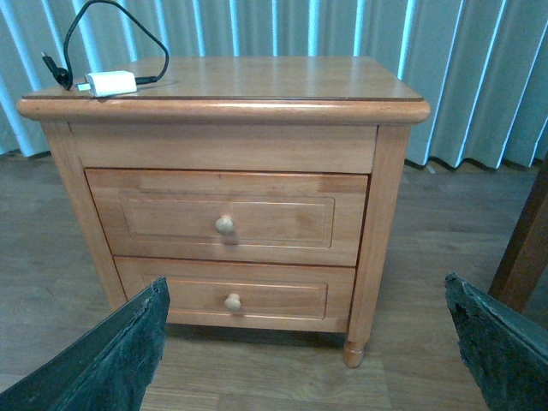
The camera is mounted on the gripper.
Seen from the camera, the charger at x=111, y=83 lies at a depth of 38 cm.
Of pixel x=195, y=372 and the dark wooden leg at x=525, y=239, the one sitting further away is pixel x=195, y=372.
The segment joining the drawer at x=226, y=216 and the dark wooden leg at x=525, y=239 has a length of 48 cm.
